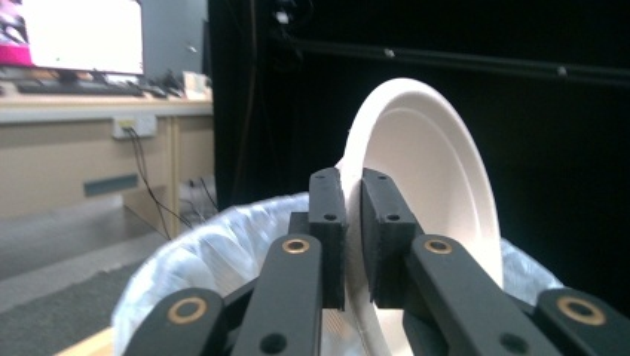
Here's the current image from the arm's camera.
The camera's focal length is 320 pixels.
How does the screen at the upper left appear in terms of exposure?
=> Overexposed and nearly white.
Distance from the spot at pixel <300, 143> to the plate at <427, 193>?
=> approx 127.3 cm
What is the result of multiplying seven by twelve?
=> Eighty-four.
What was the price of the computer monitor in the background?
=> The photo cannot show that.
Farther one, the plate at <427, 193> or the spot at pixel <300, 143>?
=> Farther: the spot at pixel <300, 143>
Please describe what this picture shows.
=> A dark gripper holds a white plate or shallow bowl upright over a container lined with a translucent plastic bag, with a desk and a bright monitor in the background on the left.
